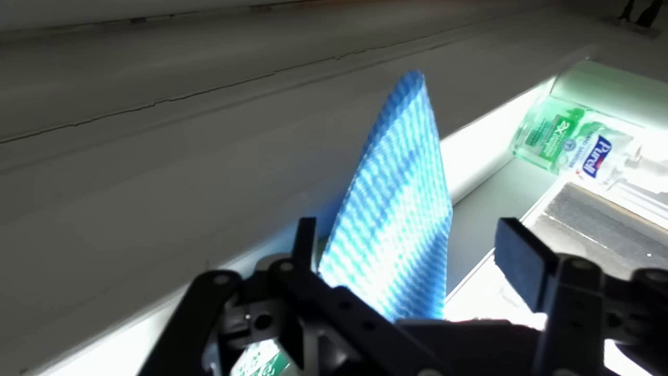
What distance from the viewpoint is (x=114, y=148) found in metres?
0.251

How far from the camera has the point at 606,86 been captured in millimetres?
408

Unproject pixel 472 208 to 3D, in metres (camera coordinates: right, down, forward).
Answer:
(0.139, 0.019, 0.392)

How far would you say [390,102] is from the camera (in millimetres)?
206

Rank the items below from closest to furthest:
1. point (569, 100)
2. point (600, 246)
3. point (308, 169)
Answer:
point (308, 169) → point (569, 100) → point (600, 246)

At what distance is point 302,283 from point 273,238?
0.081 m

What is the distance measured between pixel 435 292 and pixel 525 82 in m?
0.248

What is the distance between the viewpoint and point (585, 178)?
15.10 inches

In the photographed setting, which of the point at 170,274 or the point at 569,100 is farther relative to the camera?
the point at 569,100

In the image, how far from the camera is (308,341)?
0.323ft

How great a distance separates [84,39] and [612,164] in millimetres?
473

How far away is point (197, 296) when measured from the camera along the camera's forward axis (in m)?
0.102

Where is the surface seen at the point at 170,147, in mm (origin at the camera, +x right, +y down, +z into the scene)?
(-112, -29, 259)

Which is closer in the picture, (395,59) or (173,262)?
(173,262)

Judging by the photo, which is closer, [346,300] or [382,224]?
[346,300]

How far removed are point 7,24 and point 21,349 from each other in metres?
0.247

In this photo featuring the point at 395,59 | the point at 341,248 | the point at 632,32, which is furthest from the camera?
the point at 632,32

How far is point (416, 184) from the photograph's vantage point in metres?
0.235

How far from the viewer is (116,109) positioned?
10.77 inches

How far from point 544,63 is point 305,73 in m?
0.319

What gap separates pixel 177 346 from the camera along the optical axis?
0.085 m

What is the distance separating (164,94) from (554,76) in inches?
15.49

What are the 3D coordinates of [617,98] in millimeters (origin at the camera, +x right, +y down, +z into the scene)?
(291, -95, 398)
